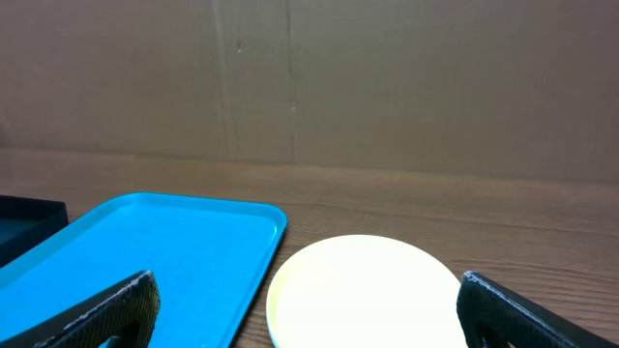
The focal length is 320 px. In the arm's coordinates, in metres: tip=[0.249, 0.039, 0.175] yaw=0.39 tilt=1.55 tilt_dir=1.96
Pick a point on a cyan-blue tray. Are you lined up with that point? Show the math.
Cyan-blue tray: at (203, 241)
Going straight down, the gripper lands: below the image
Offset right in the image ≈ -0.143 m
Offset up in the image ≈ 0.261 m
Image right, in the arm's axes = (cos(yaw), sin(yaw)) = (cos(0.39), sin(0.39)) = (0.925, 0.380)
Image up, in the arm's axes = (-sin(yaw), cos(yaw)) = (-0.380, 0.925)
Move = offset right × image right + offset up × image up = -0.143 × (0.925, 0.380) + 0.261 × (-0.380, 0.925) = (-0.231, 0.187) m
New position = tip + move = (0.249, 0.039) + (-0.231, 0.187) = (0.018, 0.226) m
Length of the move = √((-0.231)² + 0.187²) = 0.297 m
Lined up (within 0.02 m)? 0.297 ≥ 0.02, so no
